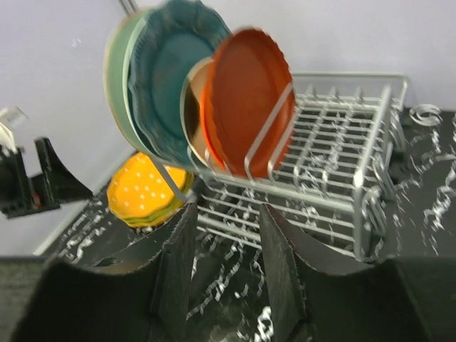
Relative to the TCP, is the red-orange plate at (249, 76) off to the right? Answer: yes
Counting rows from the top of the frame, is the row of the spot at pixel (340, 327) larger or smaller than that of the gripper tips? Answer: larger
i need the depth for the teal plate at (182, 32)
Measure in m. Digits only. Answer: 0.333
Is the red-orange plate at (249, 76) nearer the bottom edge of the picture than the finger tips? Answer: no
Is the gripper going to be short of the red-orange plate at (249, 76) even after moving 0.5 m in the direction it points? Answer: no
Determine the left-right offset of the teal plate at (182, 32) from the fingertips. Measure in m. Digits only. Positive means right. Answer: -0.055
